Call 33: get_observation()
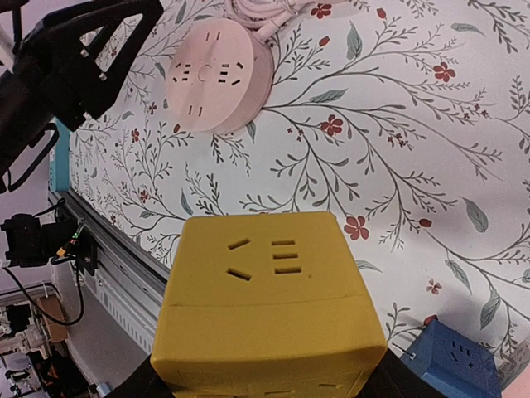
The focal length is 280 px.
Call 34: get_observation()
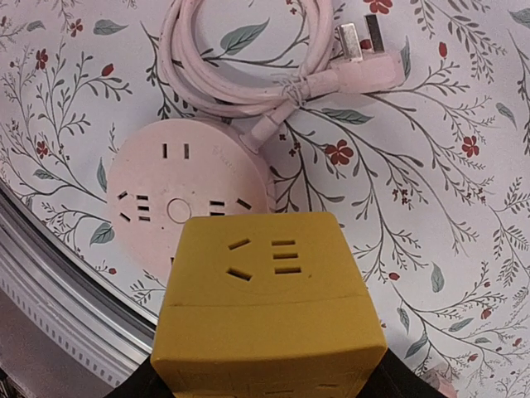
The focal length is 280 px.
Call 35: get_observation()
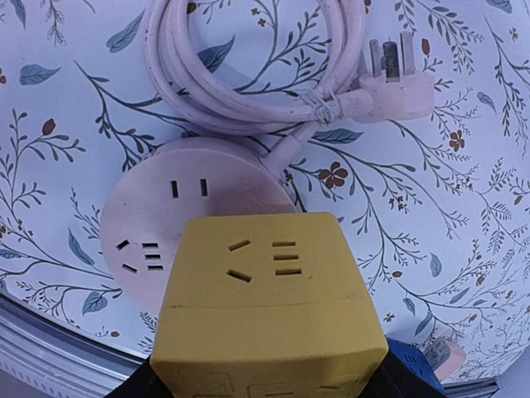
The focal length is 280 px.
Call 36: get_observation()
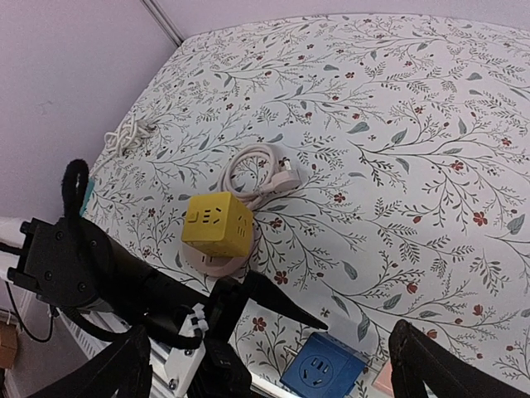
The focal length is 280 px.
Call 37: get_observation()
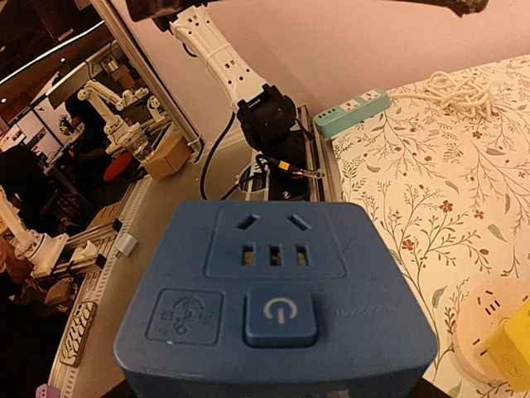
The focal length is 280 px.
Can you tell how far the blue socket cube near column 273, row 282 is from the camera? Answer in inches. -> 2.2 inches
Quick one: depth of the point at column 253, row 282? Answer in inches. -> 2.2 inches
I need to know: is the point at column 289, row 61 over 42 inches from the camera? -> no
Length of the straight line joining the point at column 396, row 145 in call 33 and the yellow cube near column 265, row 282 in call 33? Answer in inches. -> 5.5 inches
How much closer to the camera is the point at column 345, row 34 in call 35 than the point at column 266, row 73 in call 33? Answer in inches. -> 3.2 inches
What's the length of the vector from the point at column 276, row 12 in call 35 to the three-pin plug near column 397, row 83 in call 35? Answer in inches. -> 2.6 inches
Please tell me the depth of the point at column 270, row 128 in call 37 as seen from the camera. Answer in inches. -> 16.7 inches
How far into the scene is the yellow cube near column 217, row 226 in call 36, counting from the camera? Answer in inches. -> 11.7 inches
